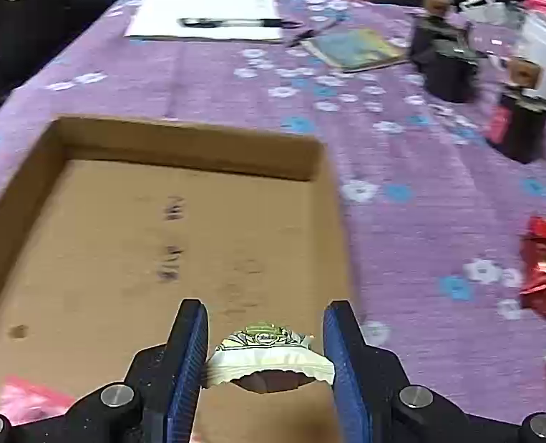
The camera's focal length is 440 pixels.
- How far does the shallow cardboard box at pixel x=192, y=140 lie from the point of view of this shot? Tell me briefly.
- The camera is 30.6 cm from the shallow cardboard box at pixel x=192, y=140.
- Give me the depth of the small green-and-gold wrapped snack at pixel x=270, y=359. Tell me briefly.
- Its depth is about 10.5 cm.
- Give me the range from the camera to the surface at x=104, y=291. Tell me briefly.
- Maybe 24.0 cm.
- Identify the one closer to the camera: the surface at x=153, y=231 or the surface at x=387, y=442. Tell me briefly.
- The surface at x=387, y=442 is closer to the camera.
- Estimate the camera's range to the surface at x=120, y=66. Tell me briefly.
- I'd estimate 41.8 cm.
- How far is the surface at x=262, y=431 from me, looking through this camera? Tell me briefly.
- The camera is 19.7 cm from the surface at x=262, y=431.
